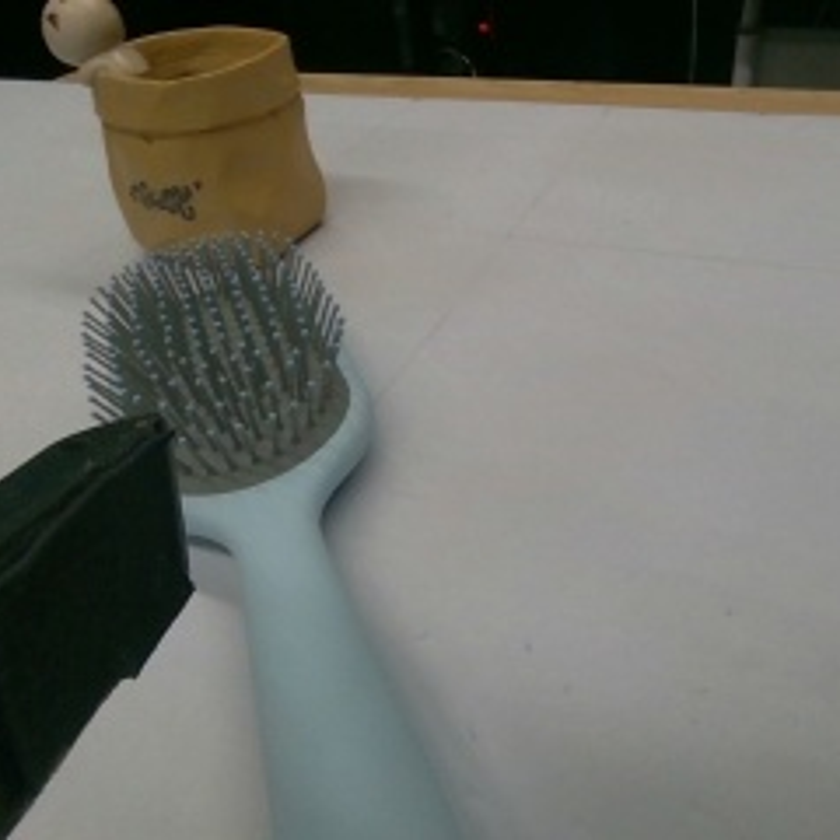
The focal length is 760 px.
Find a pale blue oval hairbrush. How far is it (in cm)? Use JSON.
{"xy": [211, 323], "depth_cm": 20.7}
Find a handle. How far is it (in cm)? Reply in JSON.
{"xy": [351, 778], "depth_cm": 12.7}
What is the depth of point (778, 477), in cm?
19.8
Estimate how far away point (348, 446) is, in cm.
19.7
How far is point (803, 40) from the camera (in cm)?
146.9
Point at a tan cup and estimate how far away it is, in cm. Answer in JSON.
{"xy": [211, 166], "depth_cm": 28.2}
